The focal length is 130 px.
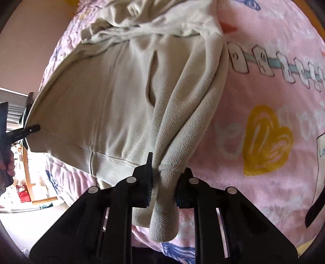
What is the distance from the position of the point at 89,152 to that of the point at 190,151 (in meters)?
0.231

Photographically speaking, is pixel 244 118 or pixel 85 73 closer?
pixel 244 118

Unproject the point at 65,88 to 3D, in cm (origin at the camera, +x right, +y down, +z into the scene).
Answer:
(-32.8, -12.6, 30.9)

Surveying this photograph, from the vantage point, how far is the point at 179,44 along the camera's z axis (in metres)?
0.222

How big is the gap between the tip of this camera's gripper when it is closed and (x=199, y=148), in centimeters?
8.3

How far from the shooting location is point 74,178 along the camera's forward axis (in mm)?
304

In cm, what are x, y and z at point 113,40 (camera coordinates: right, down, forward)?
(-16.0, -27.5, 31.1)

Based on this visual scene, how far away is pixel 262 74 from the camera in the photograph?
176 mm

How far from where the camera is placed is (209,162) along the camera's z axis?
0.600 feet

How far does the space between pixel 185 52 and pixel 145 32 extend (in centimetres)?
15.0

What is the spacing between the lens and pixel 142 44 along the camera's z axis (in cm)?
25.9

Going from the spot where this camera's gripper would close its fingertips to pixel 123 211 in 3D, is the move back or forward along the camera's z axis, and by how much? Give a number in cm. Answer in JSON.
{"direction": "back", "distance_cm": 7.6}

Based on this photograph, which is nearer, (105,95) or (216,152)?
(216,152)

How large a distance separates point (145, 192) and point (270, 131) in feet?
0.715

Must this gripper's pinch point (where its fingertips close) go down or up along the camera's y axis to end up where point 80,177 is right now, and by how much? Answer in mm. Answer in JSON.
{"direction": "down", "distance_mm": 119}

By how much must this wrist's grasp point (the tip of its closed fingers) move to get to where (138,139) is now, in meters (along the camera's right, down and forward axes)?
(-0.044, -0.014, 0.081)

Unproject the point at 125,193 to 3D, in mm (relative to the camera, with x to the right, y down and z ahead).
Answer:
(-24, 42, 68)

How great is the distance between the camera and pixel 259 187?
0.144m

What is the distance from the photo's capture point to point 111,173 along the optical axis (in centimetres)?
20.8

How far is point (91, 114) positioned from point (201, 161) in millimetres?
261

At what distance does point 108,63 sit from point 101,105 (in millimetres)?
134

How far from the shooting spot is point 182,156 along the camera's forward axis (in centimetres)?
10.0

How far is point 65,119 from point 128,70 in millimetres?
228

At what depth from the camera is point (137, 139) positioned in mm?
211
